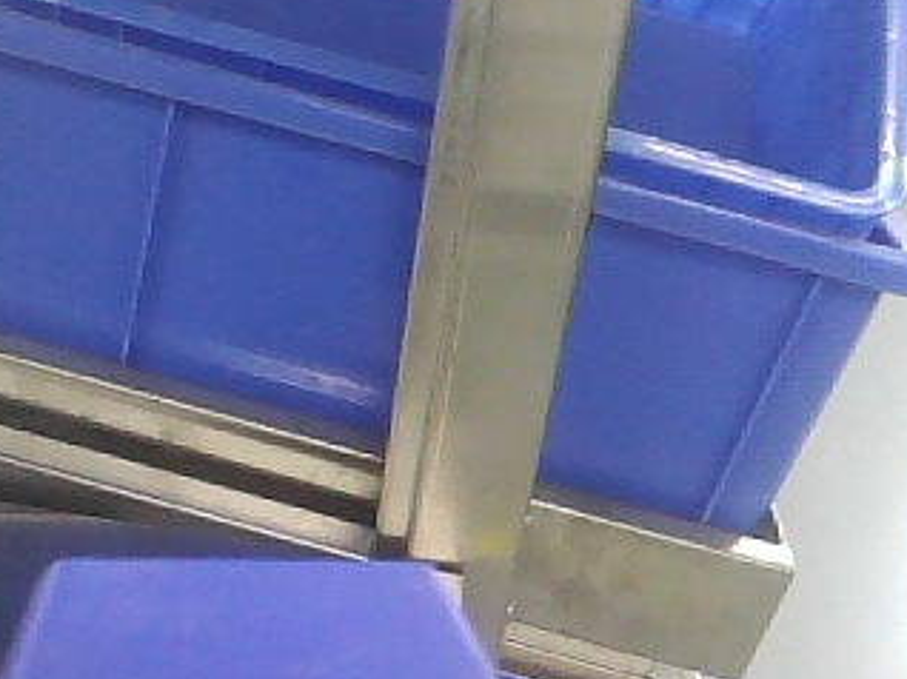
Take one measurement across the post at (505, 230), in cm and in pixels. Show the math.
True size: about 6.2 cm
Opposite edges: (422, 214), (584, 247)
Size in the image = sqrt((584 - 422)^2 + (247 - 214)^2) = 165 px
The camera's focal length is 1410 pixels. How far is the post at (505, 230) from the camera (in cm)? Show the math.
Depth = focal length * true size / size in the image = 1410 * 6.2 / 165 = 53.0 cm
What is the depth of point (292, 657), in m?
0.104
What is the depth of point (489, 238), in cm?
53.7
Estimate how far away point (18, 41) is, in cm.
59.5
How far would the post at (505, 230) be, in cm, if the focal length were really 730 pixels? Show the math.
Depth = focal length * true size / size in the image = 730 * 6.2 / 165 = 27.4 cm
